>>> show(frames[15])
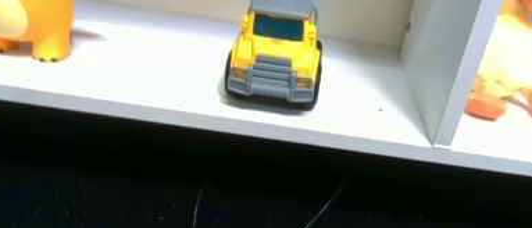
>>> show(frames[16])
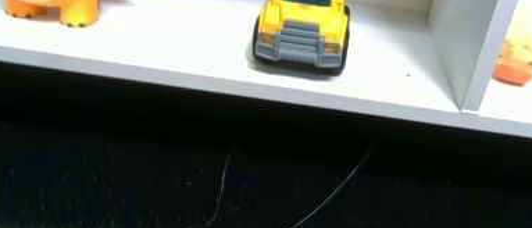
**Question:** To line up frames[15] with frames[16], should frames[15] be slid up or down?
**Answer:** up

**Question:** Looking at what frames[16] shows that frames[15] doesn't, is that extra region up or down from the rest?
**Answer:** down

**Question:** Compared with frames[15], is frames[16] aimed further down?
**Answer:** yes

